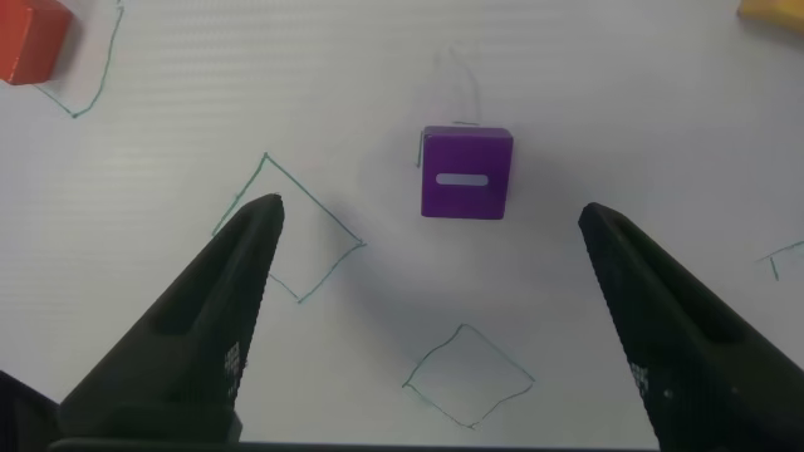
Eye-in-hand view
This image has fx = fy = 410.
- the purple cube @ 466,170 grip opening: 1 inch
